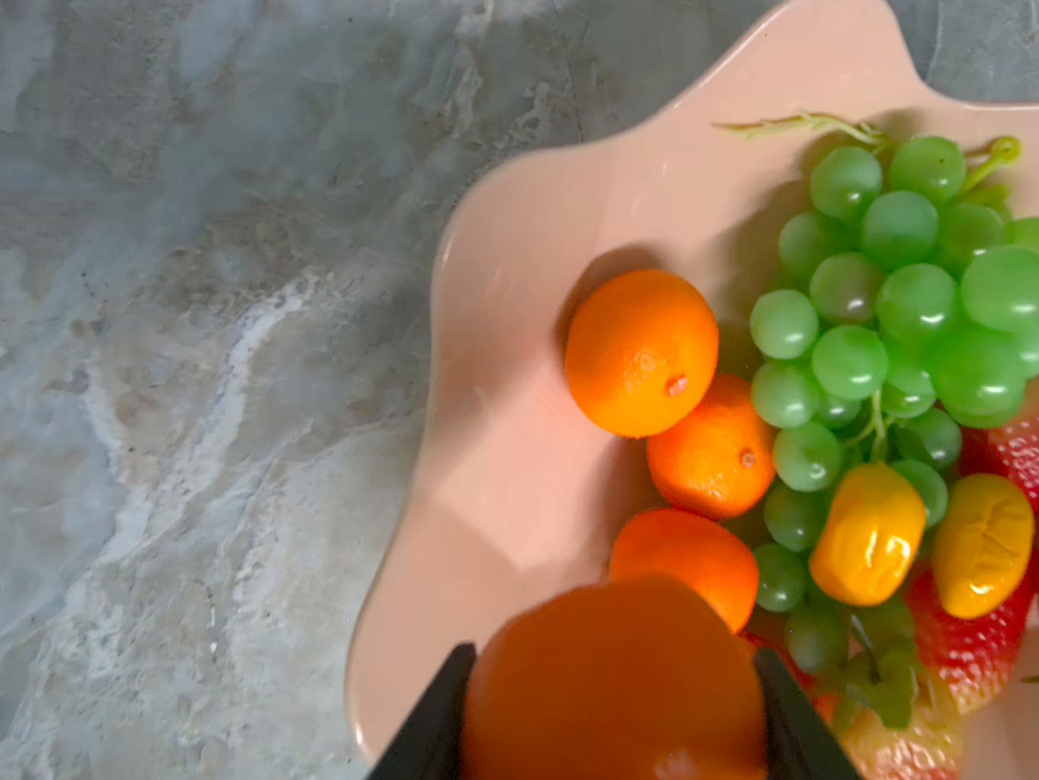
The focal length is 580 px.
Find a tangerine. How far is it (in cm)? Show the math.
Pixel: (610, 711)
Edge pixels: (466, 707), (764, 707)
Size in the image = 764 - 466 = 298 px
Physical size ~ 3.8 cm
Depth = focal length * physical size / size in the image = 580 * 3.8 / 298 = 7.4 cm
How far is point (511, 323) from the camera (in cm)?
14.1
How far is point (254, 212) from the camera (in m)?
0.167
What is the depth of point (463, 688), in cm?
8.5
